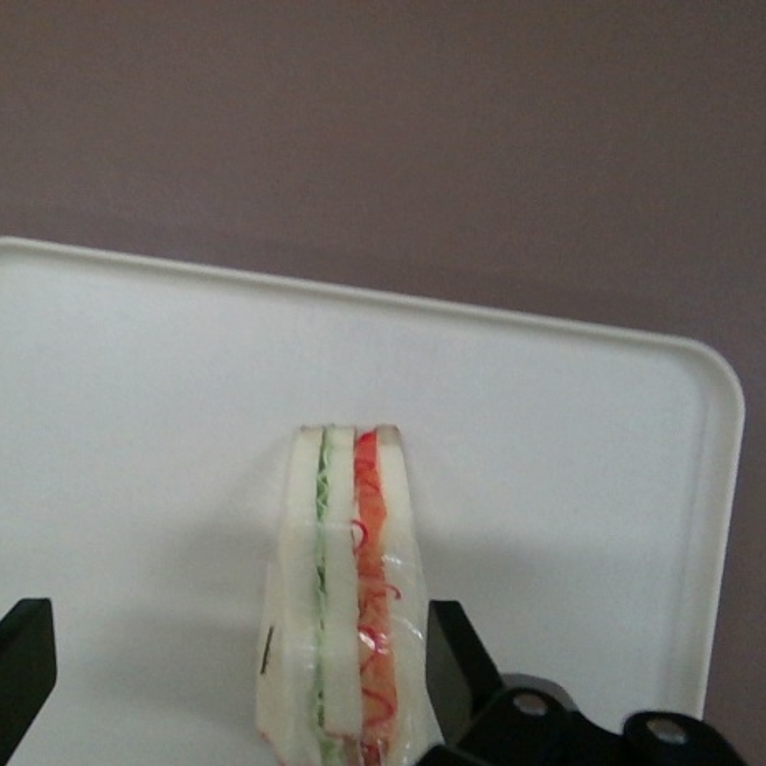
Input: What tool-frame translation puts the tip on the tray located at <91, 431>?
Output: 3.2 in to the left, then 0.7 in up, then 5.5 in forward
Input: Give me the fingertip distance to the upright sandwich located at <342, 595>.
Output: ~2.8 in
